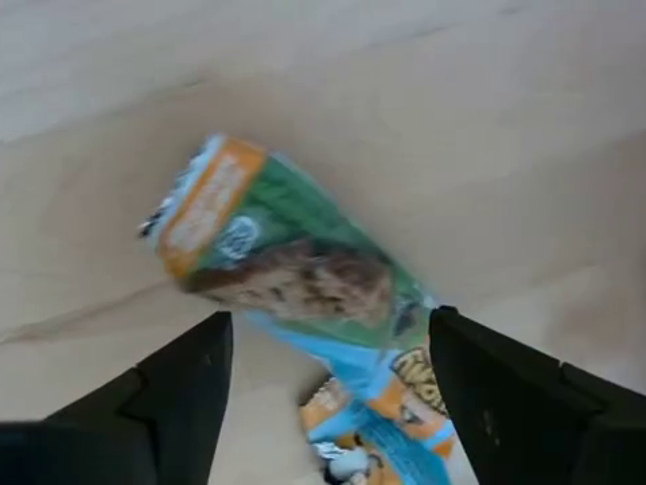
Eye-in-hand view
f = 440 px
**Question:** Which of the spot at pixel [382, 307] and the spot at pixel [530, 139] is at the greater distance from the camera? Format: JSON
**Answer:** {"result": "spot at pixel [530, 139]"}

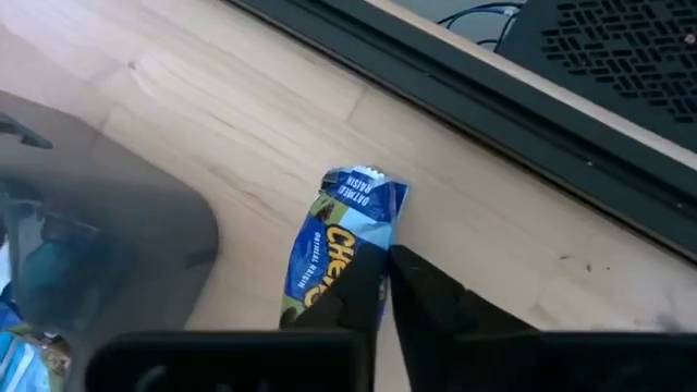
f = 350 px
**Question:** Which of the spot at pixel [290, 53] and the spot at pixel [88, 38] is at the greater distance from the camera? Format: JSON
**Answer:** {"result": "spot at pixel [88, 38]"}

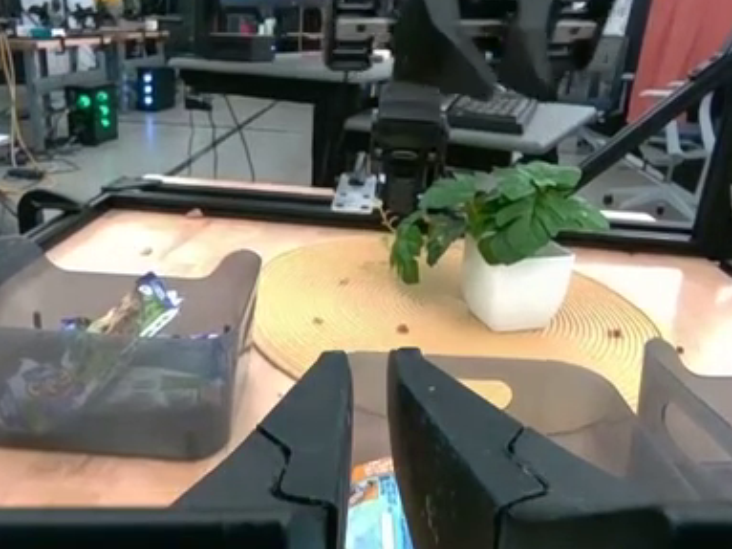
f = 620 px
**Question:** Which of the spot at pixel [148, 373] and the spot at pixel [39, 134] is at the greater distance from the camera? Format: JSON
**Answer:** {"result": "spot at pixel [39, 134]"}

